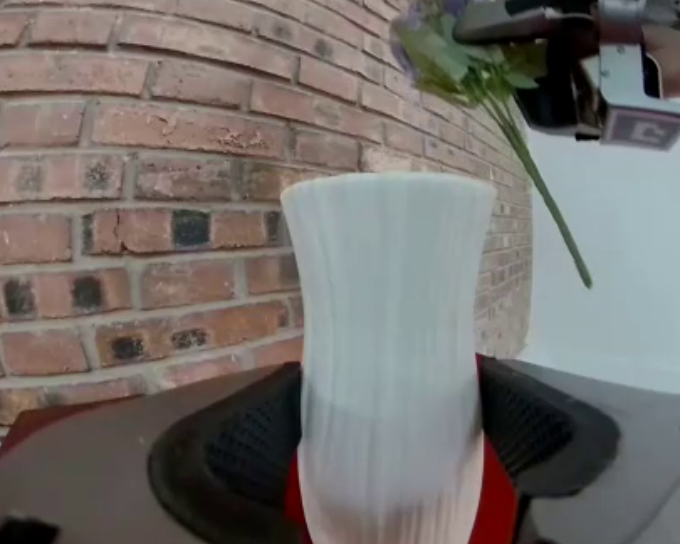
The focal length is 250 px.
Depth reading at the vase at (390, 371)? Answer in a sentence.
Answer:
The camera is separated from the vase at (390, 371) by 2.6 in.
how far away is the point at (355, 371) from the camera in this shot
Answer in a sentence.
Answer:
The distance from the camera to the point at (355, 371) is 2.7 in.
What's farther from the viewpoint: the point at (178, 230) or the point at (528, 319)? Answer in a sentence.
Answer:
Ranking the point at (178, 230) and the point at (528, 319) by depth, the farther comes out as the point at (528, 319).
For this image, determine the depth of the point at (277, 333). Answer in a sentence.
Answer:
The image puts the point at (277, 333) at a depth of 13.9 in.
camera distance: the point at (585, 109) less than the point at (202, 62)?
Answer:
Yes
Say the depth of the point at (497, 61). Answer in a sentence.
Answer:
Seen from the camera, the point at (497, 61) lies at a depth of 5.1 in.
